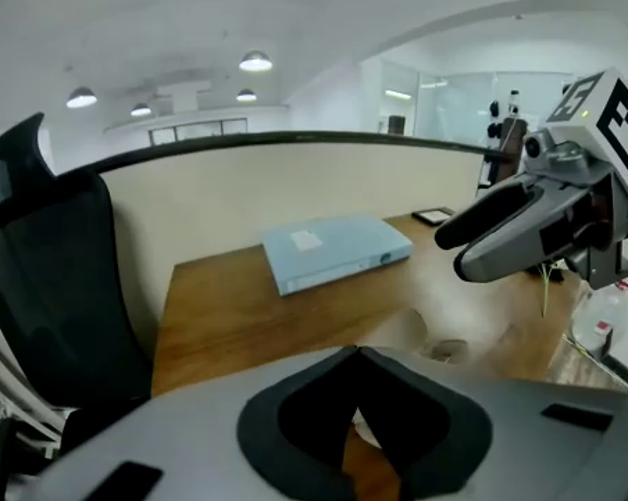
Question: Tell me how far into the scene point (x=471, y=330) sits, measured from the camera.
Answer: 27.8 cm.

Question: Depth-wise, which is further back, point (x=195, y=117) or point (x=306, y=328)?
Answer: Point (x=195, y=117).

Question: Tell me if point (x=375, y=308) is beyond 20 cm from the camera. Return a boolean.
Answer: True

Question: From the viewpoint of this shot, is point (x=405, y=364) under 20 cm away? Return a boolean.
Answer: True

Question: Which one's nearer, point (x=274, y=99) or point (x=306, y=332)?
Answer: Point (x=306, y=332).

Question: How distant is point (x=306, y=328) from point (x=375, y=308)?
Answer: 12.6 cm.

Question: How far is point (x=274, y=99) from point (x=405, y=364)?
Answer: 659.5 cm.

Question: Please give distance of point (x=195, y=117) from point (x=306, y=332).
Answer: 671.2 cm.

